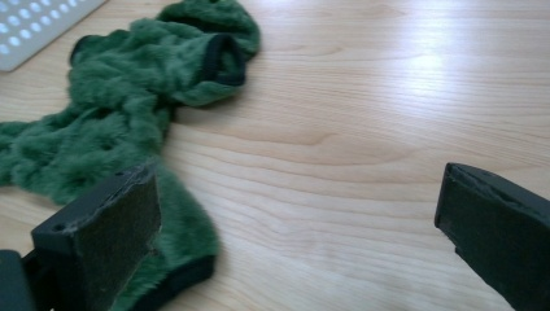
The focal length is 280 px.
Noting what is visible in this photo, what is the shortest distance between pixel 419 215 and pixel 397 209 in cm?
1.1

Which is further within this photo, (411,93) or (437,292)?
(411,93)

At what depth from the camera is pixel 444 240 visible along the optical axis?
13.4cm

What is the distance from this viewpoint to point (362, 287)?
5.04 inches

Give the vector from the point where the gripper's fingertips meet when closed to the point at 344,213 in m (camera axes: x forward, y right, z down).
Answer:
(0.039, 0.029, 0.025)

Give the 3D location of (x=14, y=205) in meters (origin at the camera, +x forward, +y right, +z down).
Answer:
(0.193, -0.179, 0.035)

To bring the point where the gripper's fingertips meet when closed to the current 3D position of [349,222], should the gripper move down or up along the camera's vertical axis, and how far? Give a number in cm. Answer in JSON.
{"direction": "down", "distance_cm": 2.9}

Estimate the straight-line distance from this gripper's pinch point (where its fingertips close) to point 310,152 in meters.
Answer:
0.07

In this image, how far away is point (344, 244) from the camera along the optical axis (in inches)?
5.56

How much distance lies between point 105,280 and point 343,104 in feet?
0.58

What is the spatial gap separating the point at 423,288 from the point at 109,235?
0.414ft

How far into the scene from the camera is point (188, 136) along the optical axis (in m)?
0.21

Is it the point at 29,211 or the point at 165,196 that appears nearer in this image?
the point at 165,196

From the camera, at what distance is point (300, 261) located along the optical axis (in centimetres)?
14.0

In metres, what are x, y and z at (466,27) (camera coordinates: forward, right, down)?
(0.231, 0.158, -0.105)

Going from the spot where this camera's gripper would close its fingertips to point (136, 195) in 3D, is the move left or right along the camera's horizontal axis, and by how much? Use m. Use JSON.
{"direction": "left", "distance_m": 0.045}

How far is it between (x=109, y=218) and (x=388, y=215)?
5.06 inches

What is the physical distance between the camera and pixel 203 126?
211mm

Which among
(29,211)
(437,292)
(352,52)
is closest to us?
(437,292)

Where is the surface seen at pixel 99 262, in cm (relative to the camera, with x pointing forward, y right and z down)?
(6.0, -3.8, 2.3)

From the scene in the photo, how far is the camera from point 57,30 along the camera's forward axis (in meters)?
0.35

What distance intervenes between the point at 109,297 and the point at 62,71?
32.8 centimetres

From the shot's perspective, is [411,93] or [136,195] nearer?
[136,195]

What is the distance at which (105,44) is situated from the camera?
0.25 metres

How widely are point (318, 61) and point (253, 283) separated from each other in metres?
0.18

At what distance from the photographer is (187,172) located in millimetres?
186

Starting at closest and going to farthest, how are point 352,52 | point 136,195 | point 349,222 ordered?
point 136,195, point 349,222, point 352,52
